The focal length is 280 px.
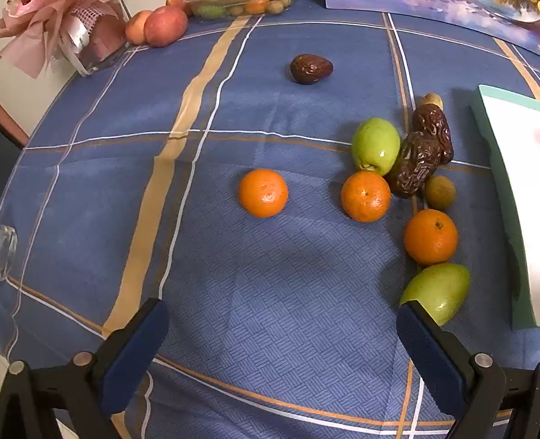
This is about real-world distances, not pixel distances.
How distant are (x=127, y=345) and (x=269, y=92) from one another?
262 millimetres

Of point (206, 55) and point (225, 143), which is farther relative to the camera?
point (206, 55)

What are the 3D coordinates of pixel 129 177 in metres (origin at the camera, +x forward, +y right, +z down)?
(0.255, -0.146, -0.043)

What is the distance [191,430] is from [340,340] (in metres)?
0.130

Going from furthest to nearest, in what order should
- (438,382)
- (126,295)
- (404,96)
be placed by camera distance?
(404,96), (126,295), (438,382)

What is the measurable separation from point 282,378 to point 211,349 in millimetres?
55

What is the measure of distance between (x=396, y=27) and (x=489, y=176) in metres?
0.254

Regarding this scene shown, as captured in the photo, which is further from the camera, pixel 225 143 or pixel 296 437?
pixel 225 143

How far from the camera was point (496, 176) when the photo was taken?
0.174m

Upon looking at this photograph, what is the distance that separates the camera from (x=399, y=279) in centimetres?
17.3

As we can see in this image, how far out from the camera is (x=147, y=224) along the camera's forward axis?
0.749 feet

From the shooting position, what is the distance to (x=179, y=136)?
263 mm

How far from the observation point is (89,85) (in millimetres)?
382

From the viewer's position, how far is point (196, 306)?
19.2cm

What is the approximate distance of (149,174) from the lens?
9.87 inches

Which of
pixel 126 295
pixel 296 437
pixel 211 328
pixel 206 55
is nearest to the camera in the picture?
pixel 296 437

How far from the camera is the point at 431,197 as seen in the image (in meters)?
0.176

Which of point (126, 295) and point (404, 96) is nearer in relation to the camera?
point (126, 295)

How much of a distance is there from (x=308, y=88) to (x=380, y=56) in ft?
0.348

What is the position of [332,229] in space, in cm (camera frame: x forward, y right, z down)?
(19.6, 4.5, 0.8)

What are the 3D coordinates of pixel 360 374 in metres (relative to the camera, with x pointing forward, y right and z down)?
(0.152, 0.059, 0.102)

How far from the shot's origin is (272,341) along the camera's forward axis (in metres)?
0.173

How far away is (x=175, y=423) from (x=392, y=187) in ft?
0.793
